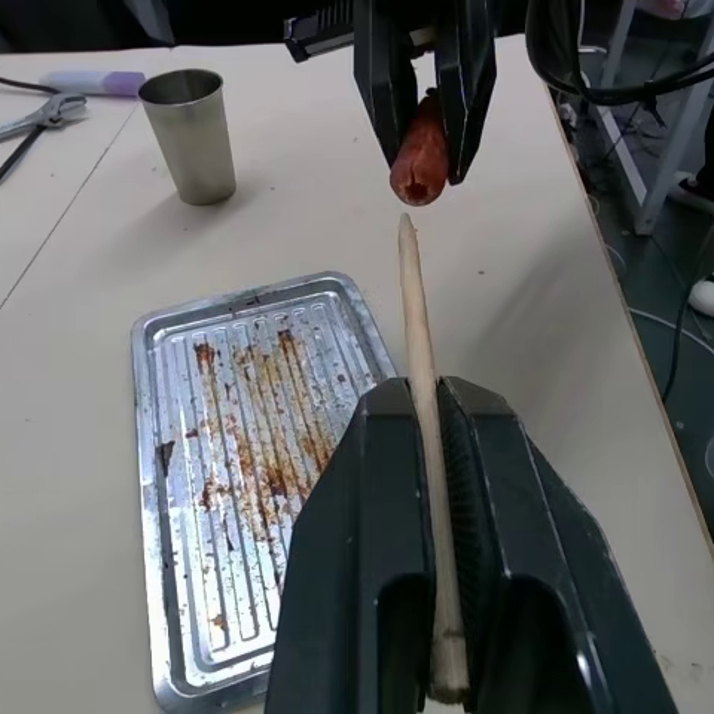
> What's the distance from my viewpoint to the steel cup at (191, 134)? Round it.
41 cm.
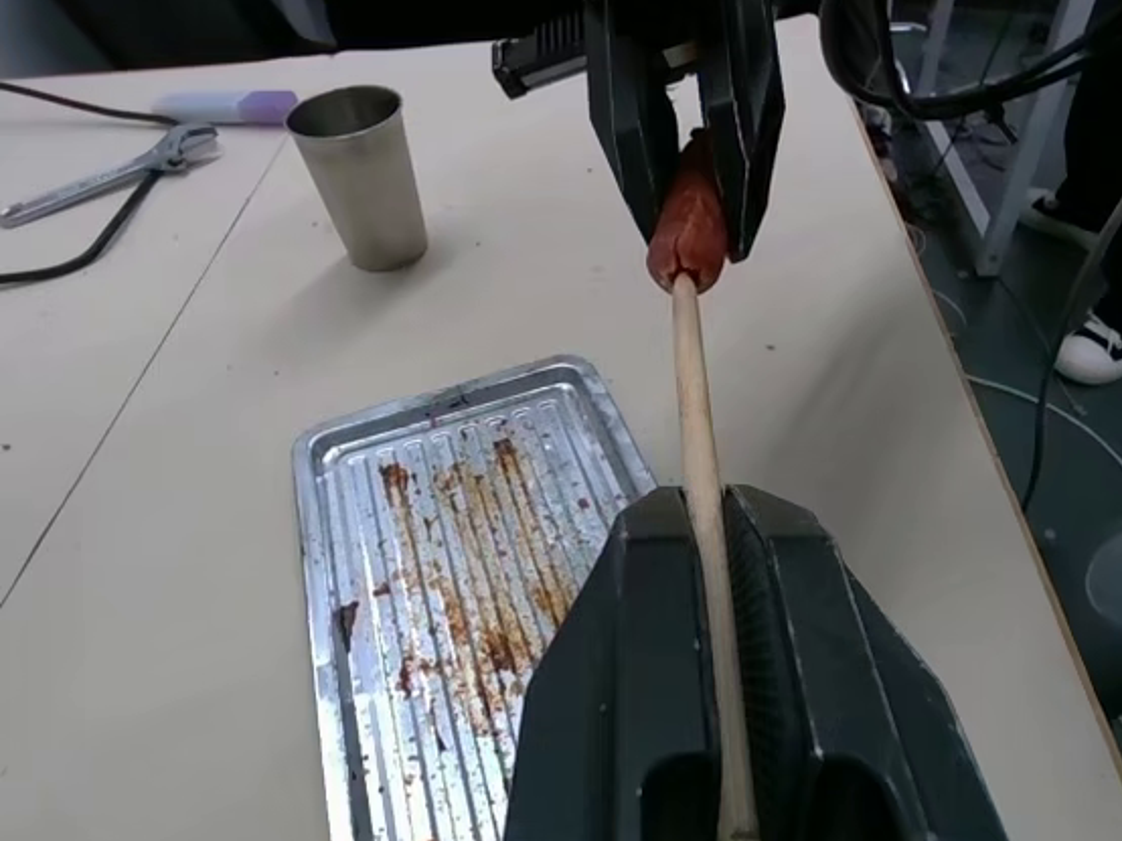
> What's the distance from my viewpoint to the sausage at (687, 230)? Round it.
15 cm.
